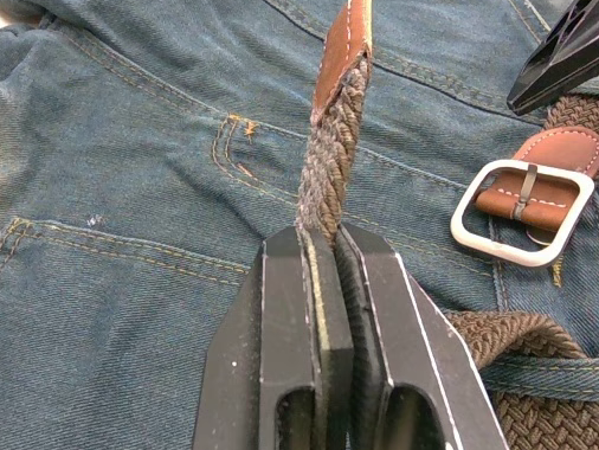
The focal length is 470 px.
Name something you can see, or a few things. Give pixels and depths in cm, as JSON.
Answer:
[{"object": "braided belt", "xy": [330, 160], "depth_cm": 8.8}, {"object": "denim shorts", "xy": [102, 231], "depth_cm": 21.6}, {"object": "buckle", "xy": [522, 209], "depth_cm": 18.5}]

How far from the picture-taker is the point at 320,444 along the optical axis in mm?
65

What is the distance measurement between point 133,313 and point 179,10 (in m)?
0.173

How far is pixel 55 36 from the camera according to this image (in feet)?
0.838

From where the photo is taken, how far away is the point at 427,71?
0.265 metres

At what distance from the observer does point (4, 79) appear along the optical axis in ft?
0.813

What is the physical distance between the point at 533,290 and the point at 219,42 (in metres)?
0.210

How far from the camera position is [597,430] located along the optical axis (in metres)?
0.137

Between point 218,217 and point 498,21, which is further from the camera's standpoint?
point 498,21

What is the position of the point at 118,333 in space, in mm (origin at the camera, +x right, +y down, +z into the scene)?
(-73, 44, 189)

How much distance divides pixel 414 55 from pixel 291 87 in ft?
0.251

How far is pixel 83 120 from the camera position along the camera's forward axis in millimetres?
249

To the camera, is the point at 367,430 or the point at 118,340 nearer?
the point at 367,430

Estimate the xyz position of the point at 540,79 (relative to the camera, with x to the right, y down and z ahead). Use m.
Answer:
(0.085, -0.051, 0.164)

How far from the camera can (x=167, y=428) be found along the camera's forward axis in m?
0.170

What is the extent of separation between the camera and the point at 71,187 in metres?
0.230

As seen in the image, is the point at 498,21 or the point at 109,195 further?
the point at 498,21

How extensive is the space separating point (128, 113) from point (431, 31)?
18.6 centimetres
